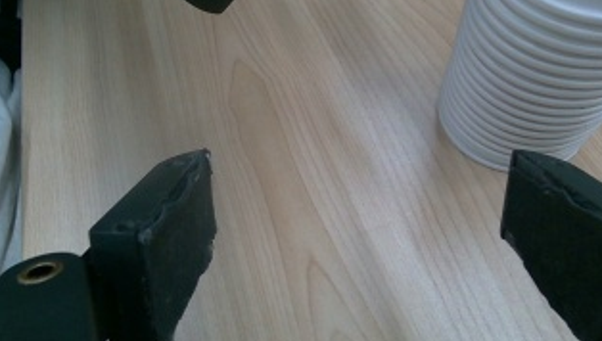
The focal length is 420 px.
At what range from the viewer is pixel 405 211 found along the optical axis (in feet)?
0.63

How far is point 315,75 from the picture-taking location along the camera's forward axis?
23.5cm

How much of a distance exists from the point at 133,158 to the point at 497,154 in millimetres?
182

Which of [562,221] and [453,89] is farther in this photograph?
[453,89]

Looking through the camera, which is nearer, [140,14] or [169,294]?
[169,294]

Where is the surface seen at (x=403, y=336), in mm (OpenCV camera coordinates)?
(41, 67, 168)

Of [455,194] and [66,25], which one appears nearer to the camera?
[455,194]

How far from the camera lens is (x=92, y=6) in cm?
28.5

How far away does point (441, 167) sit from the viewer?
0.653 ft

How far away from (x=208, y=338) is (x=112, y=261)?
12.6 centimetres

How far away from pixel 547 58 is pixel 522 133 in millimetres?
43

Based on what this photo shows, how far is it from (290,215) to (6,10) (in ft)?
0.91

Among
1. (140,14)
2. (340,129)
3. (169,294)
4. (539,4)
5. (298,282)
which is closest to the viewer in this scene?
(169,294)

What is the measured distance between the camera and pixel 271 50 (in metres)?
0.25

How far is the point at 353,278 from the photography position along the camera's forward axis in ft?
0.59

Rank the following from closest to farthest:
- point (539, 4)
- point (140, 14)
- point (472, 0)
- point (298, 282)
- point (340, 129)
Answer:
1. point (539, 4)
2. point (472, 0)
3. point (298, 282)
4. point (340, 129)
5. point (140, 14)

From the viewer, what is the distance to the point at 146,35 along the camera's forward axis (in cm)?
26.6

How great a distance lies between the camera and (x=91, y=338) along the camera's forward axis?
0.05 metres

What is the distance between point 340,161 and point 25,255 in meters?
0.16

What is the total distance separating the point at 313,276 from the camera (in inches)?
7.22

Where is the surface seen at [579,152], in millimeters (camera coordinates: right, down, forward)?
(136, -9, 194)

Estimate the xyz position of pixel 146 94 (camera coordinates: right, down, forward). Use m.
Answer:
(-0.088, -0.044, 0.243)

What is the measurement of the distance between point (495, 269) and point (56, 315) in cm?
16.6
